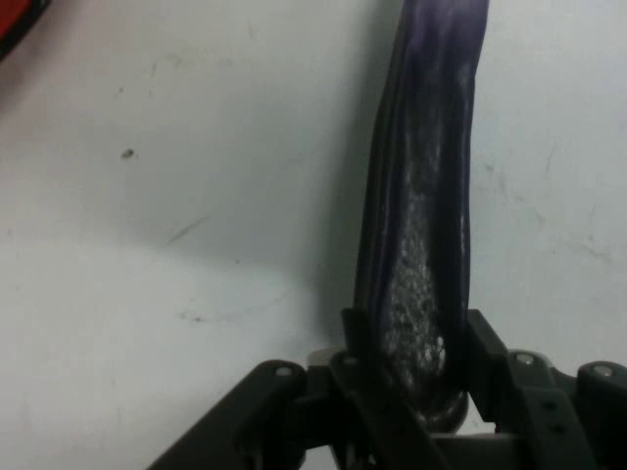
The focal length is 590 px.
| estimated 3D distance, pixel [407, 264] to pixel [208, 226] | 99 mm |
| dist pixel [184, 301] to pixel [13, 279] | 70 mm |
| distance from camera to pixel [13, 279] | 244 mm |
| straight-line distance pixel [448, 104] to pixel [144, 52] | 128 mm |
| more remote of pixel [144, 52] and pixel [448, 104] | pixel [144, 52] |
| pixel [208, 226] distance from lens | 244 mm |
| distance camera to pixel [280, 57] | 242 mm |
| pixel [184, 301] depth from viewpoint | 245 mm |
